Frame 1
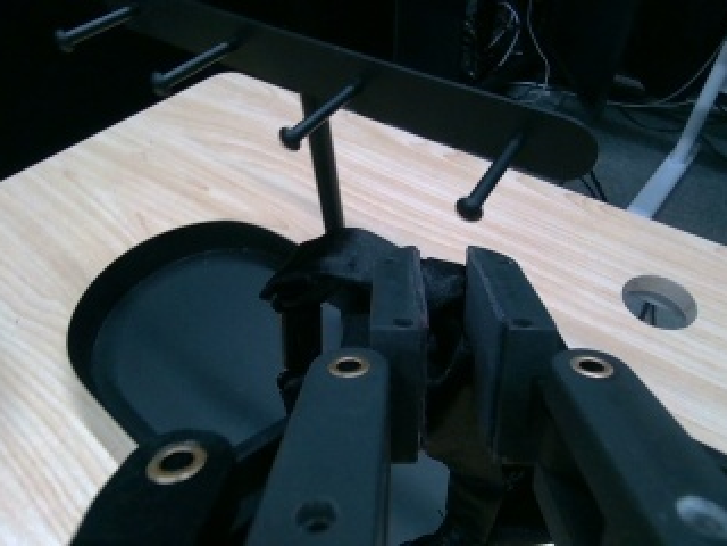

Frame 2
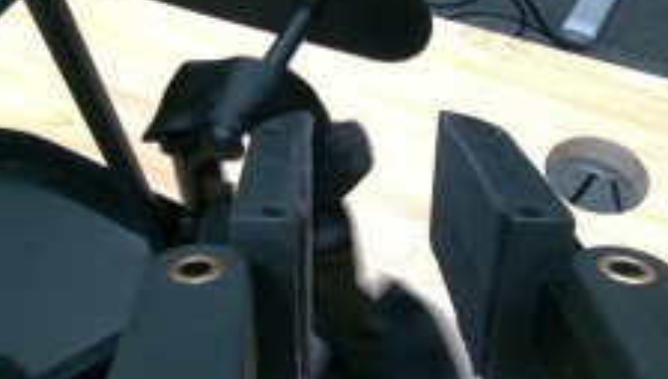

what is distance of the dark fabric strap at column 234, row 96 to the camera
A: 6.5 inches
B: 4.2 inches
B
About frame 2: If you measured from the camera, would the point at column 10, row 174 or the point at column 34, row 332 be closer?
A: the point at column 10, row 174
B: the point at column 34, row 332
B
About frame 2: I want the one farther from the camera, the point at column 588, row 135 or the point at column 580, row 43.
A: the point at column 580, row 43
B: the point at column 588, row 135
A
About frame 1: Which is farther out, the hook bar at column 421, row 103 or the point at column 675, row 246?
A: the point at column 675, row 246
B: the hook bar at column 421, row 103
A
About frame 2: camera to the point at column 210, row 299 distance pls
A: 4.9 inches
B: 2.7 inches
B
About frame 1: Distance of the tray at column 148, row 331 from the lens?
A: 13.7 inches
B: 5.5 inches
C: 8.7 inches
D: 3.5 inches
A
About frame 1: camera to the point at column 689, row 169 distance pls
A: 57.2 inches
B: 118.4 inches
A
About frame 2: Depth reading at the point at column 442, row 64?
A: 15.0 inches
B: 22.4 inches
A
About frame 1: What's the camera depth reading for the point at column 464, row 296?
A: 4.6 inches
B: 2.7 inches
A
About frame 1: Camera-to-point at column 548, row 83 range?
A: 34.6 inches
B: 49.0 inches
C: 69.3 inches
C
